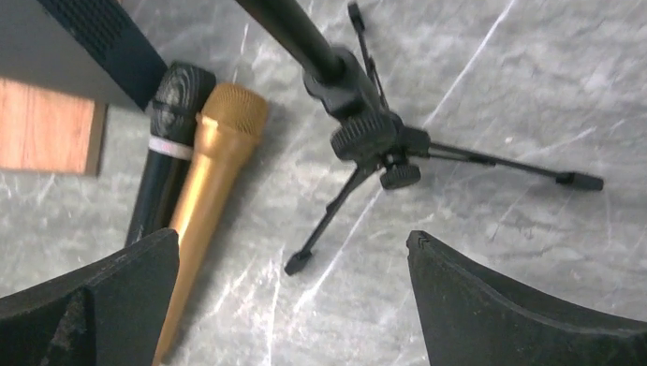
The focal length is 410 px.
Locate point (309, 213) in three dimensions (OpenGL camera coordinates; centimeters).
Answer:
(-1.1, -2.3, -29.8)

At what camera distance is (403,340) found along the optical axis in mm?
266

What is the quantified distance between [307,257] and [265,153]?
8.8 cm

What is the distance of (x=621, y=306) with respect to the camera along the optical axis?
231 millimetres

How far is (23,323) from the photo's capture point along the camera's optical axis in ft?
0.22

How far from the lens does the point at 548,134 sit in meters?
0.25

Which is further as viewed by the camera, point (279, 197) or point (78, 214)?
point (78, 214)

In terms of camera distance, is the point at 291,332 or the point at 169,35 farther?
the point at 169,35

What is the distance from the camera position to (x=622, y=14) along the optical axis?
248 mm

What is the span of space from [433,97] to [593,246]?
0.428ft

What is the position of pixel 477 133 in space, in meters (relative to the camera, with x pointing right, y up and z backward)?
(0.099, 0.032, -0.266)

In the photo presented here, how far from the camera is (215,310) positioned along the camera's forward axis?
314 millimetres

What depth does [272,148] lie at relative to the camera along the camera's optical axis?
1.029ft

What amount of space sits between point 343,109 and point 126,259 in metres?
0.08

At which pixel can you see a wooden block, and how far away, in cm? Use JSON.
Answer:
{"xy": [24, 123], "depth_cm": 39.4}

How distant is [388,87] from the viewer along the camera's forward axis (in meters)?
0.29

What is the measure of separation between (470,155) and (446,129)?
0.093 ft

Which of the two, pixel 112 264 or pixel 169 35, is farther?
pixel 169 35
